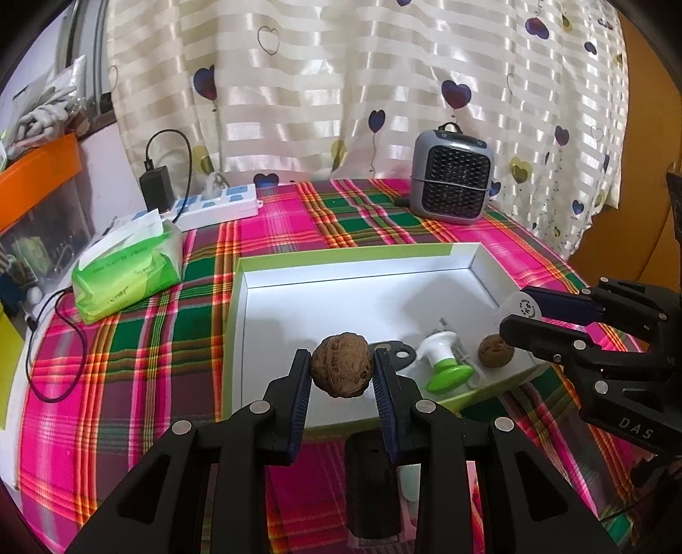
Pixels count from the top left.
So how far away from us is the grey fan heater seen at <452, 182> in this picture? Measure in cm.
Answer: About 31.3 cm from the camera.
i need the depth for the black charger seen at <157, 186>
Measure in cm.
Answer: About 28.4 cm.
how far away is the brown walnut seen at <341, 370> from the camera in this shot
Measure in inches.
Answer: That's 4.1 in.
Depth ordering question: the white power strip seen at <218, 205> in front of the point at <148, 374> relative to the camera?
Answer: No.
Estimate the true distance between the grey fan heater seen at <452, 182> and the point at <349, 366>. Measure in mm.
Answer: I get 311 mm.
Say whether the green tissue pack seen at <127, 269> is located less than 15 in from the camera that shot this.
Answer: Yes.
